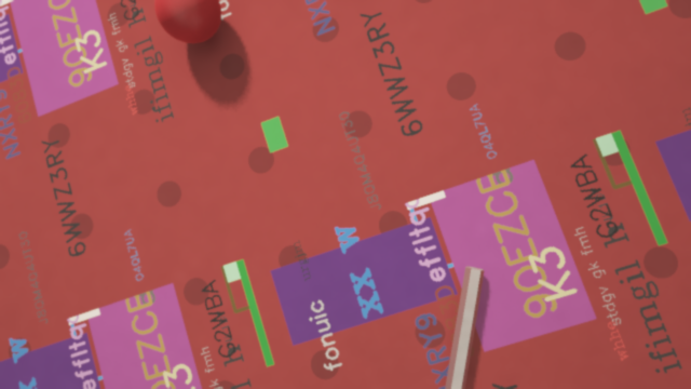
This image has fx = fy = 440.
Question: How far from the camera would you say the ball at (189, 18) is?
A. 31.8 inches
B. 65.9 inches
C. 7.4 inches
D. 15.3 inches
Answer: C

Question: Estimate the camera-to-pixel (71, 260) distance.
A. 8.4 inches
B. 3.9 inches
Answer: A

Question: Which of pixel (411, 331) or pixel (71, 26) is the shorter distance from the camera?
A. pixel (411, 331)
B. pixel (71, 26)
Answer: A

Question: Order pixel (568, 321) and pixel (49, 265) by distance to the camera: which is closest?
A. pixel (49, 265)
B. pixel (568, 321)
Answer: B

